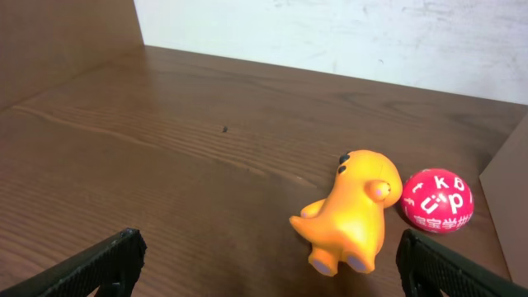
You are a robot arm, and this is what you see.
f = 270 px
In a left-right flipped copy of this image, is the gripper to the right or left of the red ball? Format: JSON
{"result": "right"}

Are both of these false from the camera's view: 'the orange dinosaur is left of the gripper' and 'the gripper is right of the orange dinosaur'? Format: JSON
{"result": "yes"}

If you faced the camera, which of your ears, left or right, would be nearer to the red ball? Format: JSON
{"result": "left"}

